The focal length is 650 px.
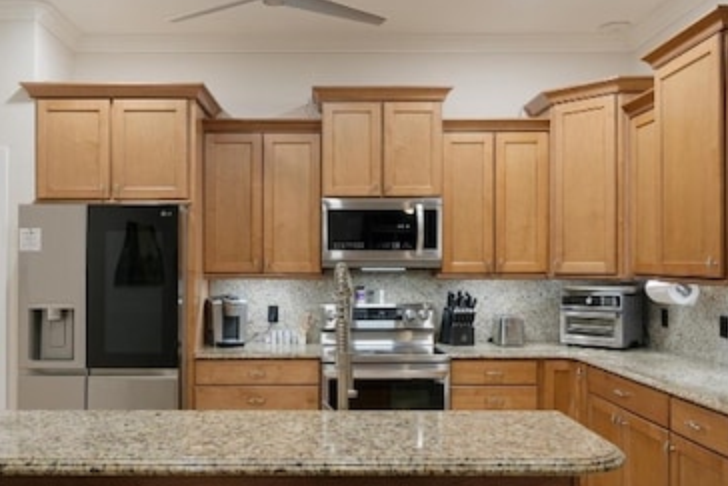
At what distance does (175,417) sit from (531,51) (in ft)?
12.2

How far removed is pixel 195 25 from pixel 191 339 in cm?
207

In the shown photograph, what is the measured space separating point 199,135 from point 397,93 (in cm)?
130

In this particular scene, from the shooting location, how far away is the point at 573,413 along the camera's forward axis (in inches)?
151

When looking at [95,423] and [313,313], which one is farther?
[313,313]

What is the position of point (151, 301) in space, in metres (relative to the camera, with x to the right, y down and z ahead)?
(-1.21, 0.33, 3.60)

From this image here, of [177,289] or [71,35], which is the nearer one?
[177,289]

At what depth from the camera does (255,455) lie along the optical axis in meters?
1.55

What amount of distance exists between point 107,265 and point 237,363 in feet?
3.10

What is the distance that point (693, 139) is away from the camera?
10.1 feet

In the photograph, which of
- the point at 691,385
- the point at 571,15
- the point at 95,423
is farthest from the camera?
the point at 571,15

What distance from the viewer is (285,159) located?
4.31 m

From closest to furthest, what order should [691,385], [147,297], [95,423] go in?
1. [95,423]
2. [691,385]
3. [147,297]

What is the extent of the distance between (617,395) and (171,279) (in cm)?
247

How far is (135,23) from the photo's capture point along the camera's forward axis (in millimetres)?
4228

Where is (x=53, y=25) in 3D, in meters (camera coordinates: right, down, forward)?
(-1.98, -1.38, 4.07)

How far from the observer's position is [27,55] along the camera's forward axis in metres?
3.89

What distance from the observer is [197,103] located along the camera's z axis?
3995 mm

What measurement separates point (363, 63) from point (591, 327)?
7.73ft

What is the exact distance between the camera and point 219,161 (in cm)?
429

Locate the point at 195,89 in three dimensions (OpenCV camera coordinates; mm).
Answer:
(-1018, -920, 3868)

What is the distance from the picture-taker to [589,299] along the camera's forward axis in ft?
13.9

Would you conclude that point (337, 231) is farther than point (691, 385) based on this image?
Yes
